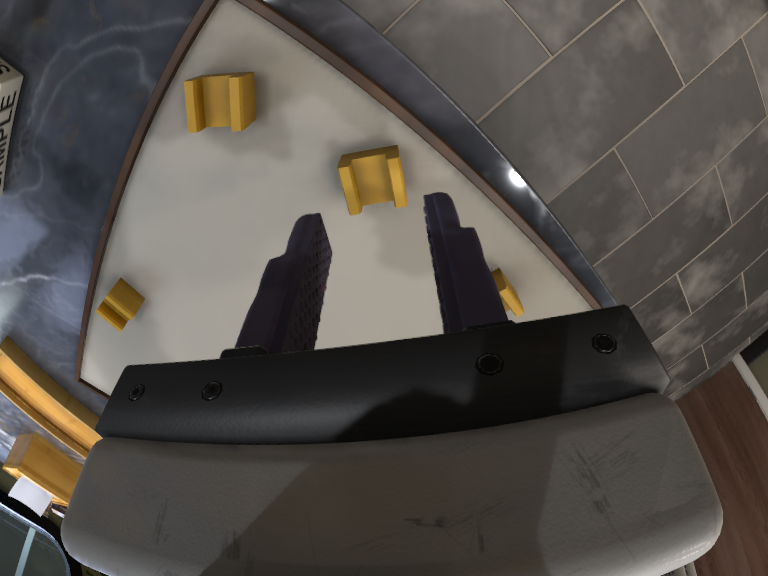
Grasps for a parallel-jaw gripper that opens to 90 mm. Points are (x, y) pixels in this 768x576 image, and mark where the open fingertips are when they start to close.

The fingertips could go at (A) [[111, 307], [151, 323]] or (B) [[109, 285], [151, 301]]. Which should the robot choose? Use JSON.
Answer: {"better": "B", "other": "misses"}

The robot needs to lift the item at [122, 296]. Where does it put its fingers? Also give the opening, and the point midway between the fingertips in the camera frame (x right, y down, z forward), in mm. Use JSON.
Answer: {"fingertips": [[107, 269], [150, 314]], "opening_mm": 49, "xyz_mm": [-190, 4, 242]}

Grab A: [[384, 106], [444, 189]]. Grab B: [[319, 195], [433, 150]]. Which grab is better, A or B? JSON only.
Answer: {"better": "B", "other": "slips"}

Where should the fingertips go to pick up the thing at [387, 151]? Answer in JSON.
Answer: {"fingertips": [[325, 184], [424, 167]]}

